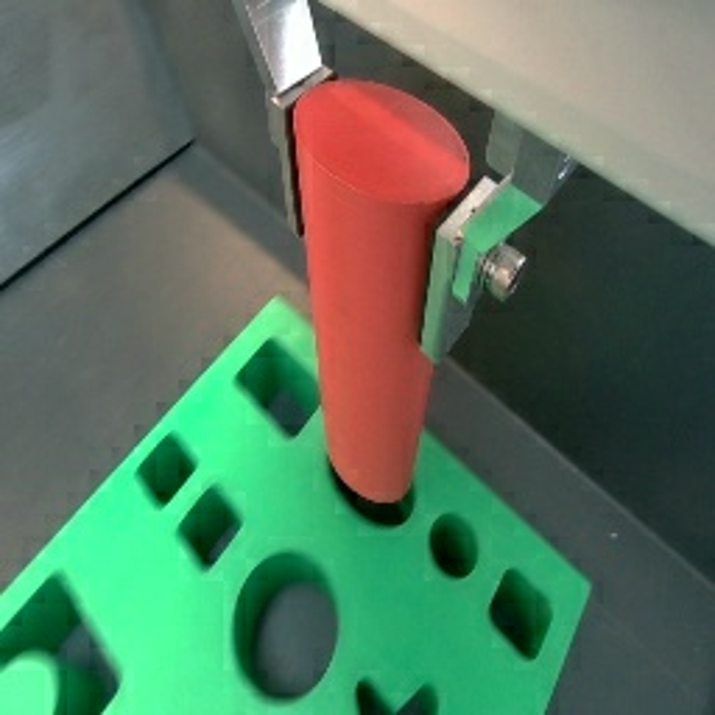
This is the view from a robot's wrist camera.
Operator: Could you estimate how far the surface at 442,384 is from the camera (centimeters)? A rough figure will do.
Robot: 33cm
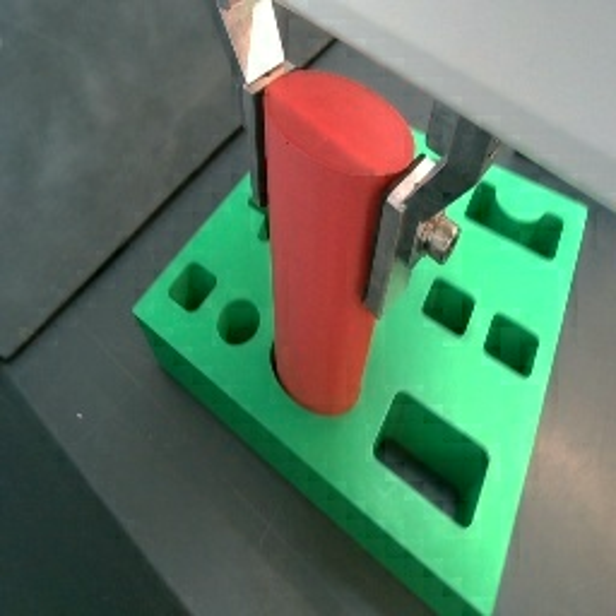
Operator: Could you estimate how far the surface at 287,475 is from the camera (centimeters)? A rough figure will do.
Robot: 23cm
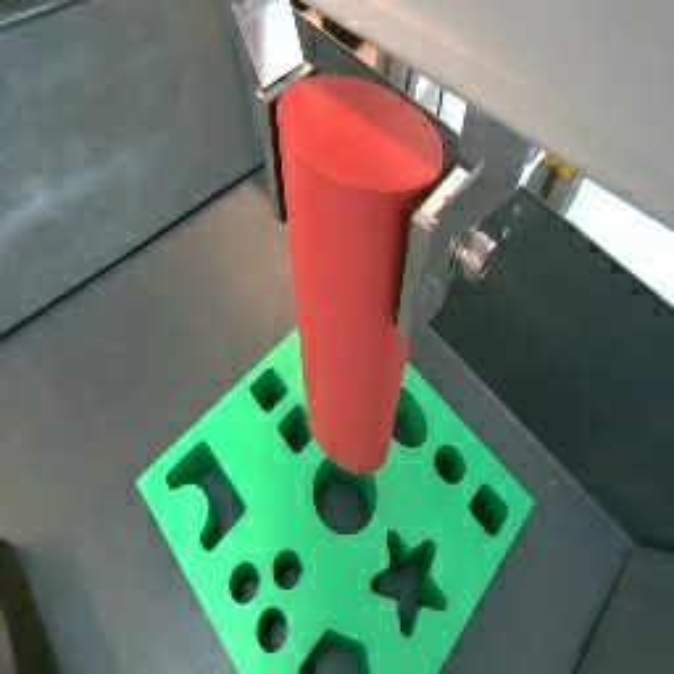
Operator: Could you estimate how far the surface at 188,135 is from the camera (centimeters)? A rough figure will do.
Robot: 53cm
